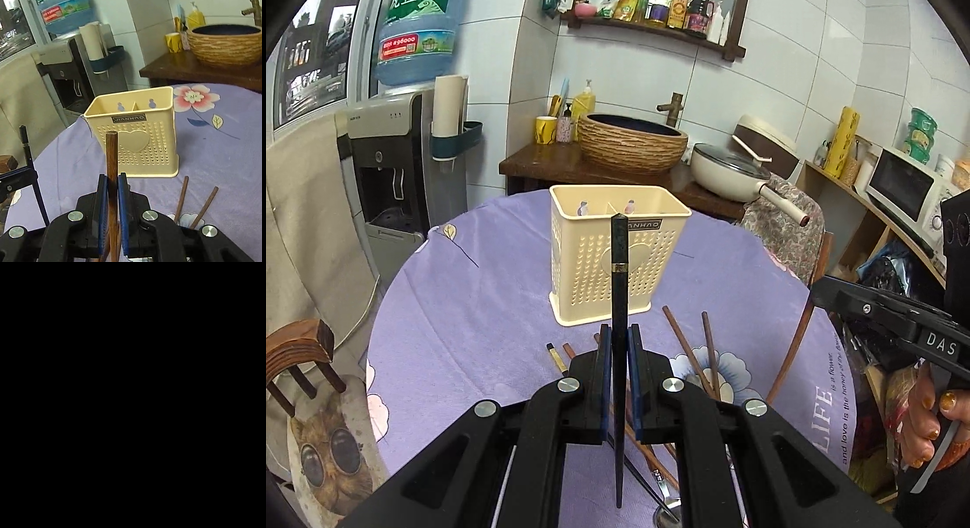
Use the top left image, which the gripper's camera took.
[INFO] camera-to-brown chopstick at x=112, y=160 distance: 11.9 centimeters.
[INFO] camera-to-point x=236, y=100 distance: 49.3 centimeters.
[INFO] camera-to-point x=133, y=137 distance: 31.0 centimeters.
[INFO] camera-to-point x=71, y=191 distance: 38.1 centimeters.
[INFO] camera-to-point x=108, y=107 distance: 36.1 centimeters.
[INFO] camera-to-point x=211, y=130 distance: 42.9 centimeters.
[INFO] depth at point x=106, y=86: 98.5 centimeters.
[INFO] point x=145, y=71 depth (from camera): 88.2 centimeters.
